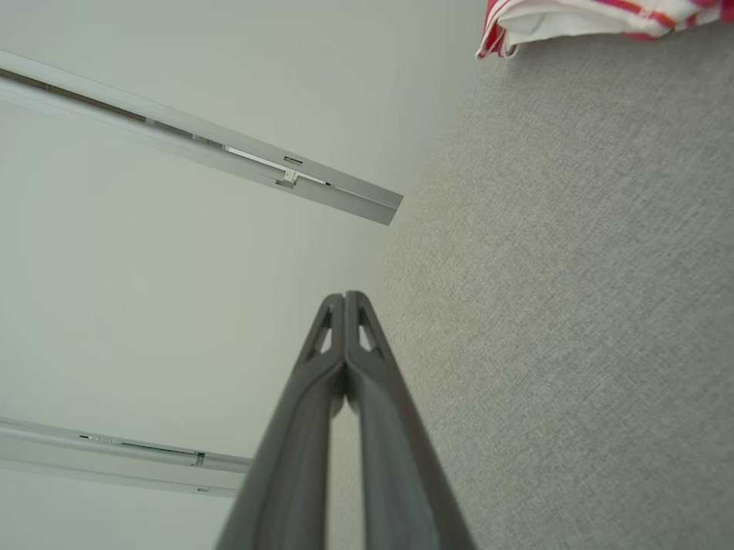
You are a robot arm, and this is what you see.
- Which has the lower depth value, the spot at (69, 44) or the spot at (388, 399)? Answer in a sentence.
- Comparing how far the spot at (69, 44) and the spot at (388, 399) are from the camera, the nearer is the spot at (388, 399).
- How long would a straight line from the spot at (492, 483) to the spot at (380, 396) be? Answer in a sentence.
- A string stretched from the spot at (492, 483) to the spot at (380, 396) would measure 17.2 cm.
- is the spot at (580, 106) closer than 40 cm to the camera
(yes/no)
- yes
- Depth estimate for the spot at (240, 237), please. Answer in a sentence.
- The camera is separated from the spot at (240, 237) by 79.0 cm.
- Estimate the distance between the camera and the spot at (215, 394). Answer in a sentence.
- The distance from the camera to the spot at (215, 394) comes out to 106.3 cm.
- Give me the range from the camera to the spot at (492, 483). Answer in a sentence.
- The camera depth at the spot at (492, 483) is 20.5 cm.
